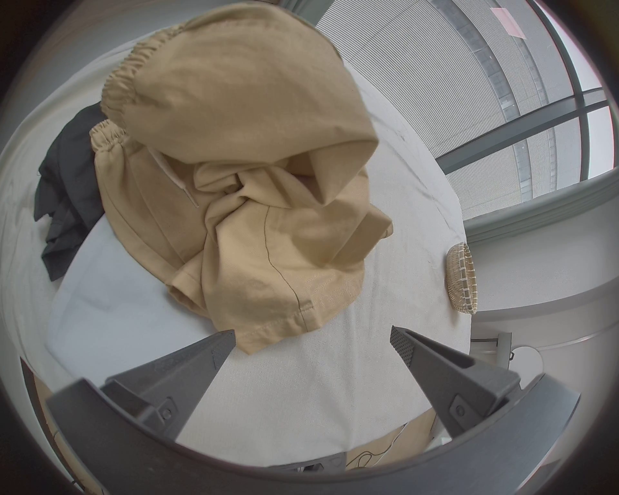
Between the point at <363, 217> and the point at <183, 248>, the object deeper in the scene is the point at <363, 217>.
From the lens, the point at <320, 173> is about 101 millimetres away.
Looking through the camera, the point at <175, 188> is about 103 millimetres away.
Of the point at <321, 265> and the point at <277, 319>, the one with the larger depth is the point at <321, 265>.
